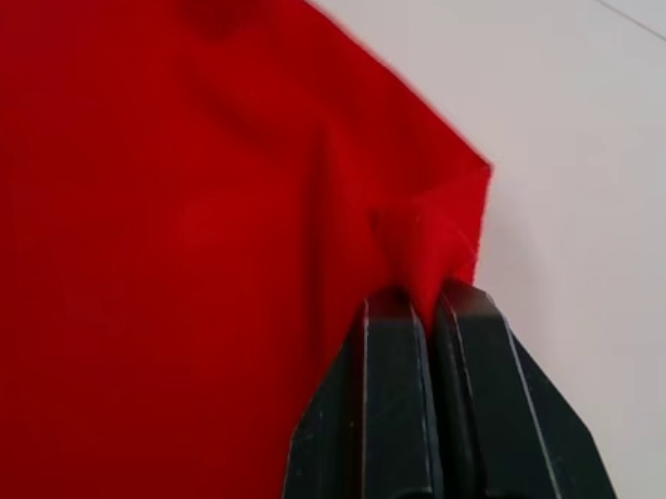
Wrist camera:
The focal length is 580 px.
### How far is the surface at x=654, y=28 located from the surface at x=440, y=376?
24.4cm

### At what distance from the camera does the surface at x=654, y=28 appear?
24.1cm

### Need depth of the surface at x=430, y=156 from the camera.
14.5cm

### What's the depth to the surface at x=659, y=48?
23.2cm

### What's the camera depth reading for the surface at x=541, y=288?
14.3cm

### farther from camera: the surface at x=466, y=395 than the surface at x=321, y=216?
No

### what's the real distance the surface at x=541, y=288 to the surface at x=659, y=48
15.6cm

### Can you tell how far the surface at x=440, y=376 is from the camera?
6.8cm

